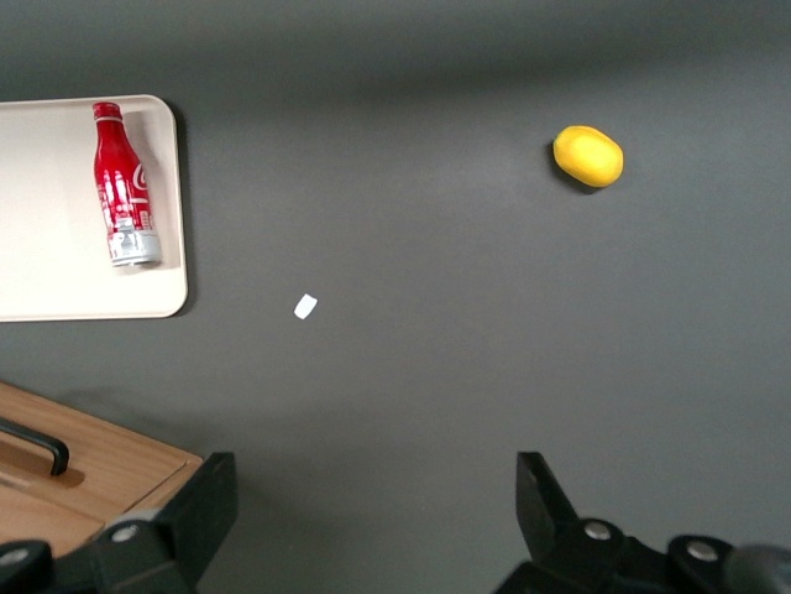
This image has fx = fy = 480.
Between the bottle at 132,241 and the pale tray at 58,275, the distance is 13.3 centimetres.
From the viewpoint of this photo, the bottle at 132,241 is 55.7 centimetres away.
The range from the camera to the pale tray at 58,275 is 60.1 centimetres.
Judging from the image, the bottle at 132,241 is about 18.9 centimetres long.
